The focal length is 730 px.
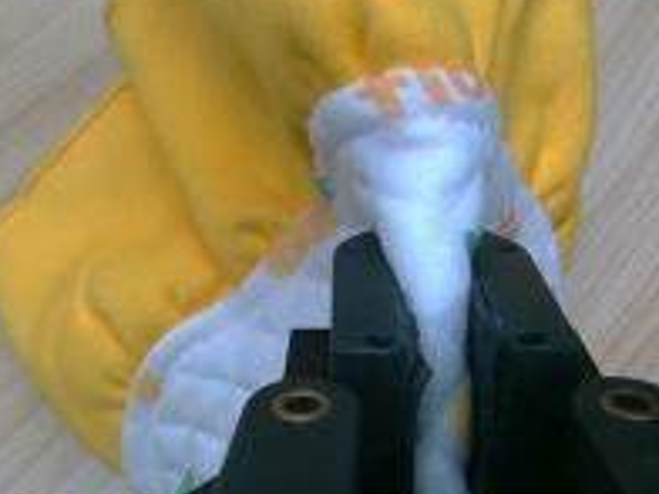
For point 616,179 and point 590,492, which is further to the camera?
point 616,179

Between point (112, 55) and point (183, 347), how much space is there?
0.468ft

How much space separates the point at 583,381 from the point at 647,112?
18.8cm

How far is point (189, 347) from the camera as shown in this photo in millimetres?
144

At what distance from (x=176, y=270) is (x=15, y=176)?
108 millimetres

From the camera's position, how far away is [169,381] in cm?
14.8

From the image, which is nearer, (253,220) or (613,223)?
(253,220)

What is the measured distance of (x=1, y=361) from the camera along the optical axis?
21.3 centimetres

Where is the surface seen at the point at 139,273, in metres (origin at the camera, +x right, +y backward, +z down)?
(-0.041, -0.158, 0.006)

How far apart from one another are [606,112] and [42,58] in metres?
0.190

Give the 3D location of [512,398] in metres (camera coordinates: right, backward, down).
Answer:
(0.019, -0.075, 0.016)

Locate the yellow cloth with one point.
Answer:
(344, 31)

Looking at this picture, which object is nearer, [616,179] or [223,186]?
[223,186]

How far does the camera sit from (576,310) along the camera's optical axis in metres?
0.212

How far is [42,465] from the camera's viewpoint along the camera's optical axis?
0.202 m

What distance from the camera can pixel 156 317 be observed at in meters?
0.154

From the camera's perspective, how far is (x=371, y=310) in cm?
8.2

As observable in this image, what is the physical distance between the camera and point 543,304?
0.081 m
